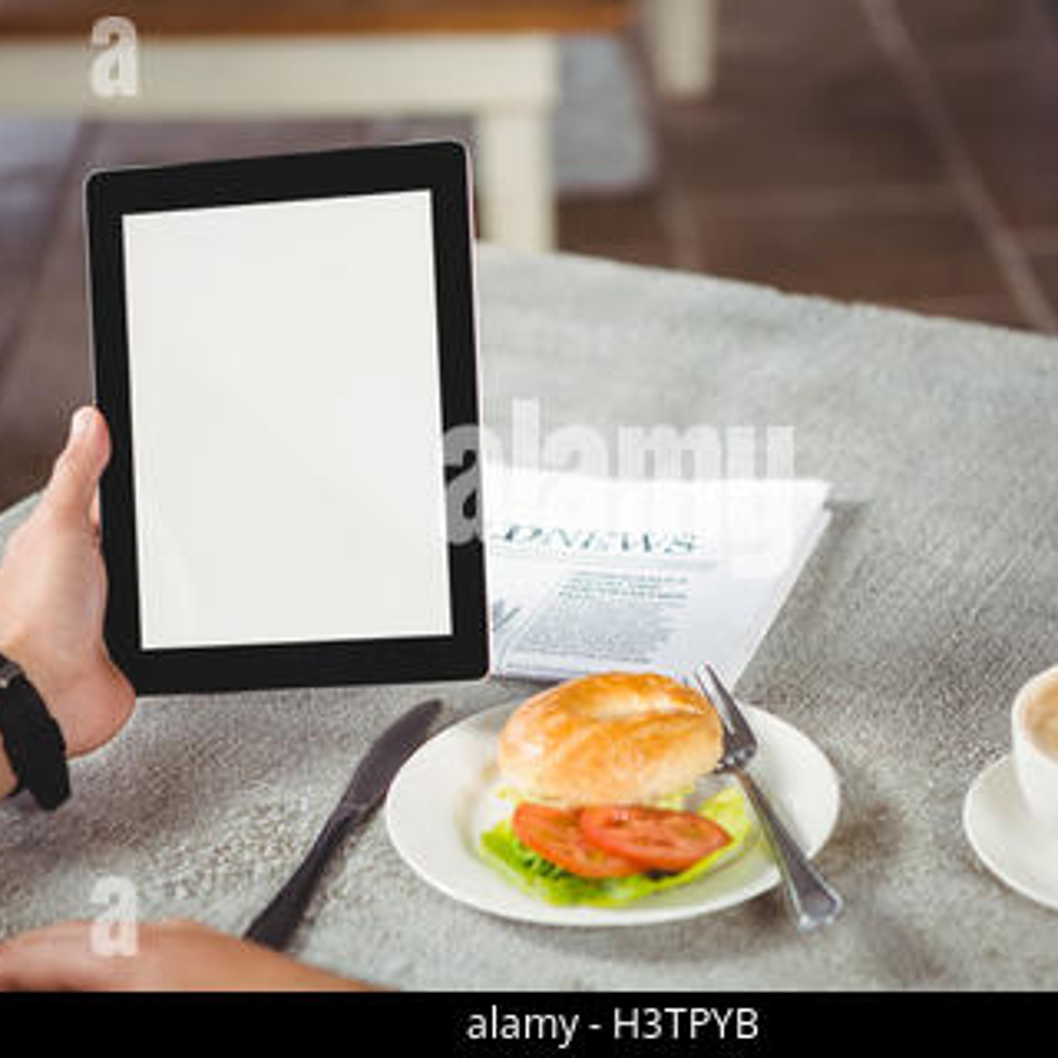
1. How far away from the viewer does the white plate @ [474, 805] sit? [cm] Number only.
125.6
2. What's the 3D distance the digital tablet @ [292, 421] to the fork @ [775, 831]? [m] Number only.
0.310
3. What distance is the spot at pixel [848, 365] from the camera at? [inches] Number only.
68.0
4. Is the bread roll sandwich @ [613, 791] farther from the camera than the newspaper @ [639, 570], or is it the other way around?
newspaper
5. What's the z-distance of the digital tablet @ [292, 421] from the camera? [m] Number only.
1.330
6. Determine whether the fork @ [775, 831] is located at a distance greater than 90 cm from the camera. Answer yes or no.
Yes.
